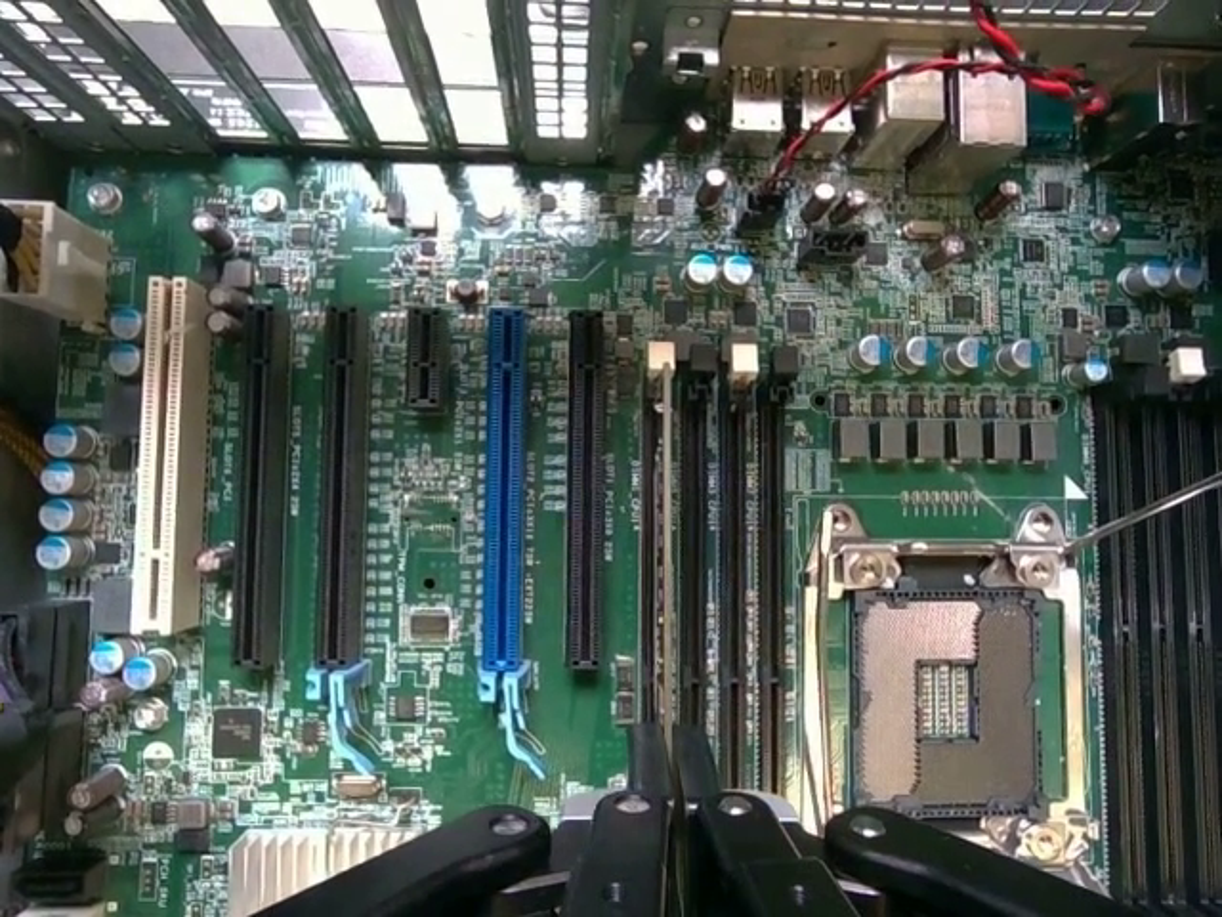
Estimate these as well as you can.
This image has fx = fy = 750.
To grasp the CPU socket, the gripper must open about 5.0 centimeters.
